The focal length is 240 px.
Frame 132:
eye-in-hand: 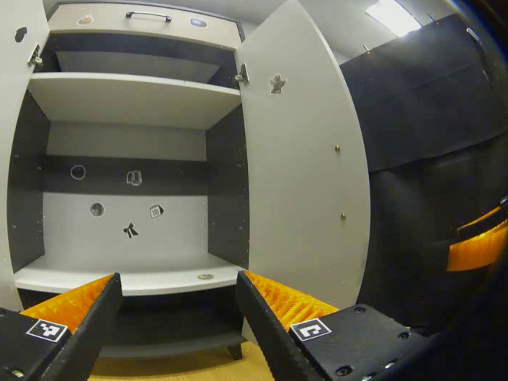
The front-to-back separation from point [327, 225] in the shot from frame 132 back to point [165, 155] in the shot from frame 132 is 30.9 centimeters.
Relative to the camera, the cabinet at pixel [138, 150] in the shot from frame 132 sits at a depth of 56.8 centimeters.
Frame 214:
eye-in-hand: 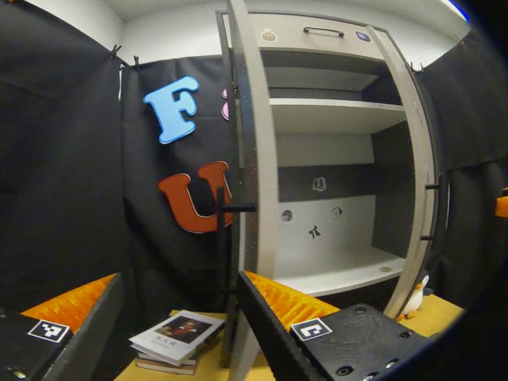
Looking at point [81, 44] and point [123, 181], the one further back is point [123, 181].
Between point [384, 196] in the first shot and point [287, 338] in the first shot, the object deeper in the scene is point [384, 196] in the first shot.
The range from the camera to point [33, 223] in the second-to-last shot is 34.2 centimeters.
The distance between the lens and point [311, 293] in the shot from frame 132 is 31.3 centimeters.
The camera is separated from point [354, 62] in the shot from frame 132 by 102.8 centimeters.
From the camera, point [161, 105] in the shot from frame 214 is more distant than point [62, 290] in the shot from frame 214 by 42.7 centimeters.
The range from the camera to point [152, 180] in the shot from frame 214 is 95.3 centimeters.
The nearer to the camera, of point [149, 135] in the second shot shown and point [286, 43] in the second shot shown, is point [286, 43] in the second shot shown.
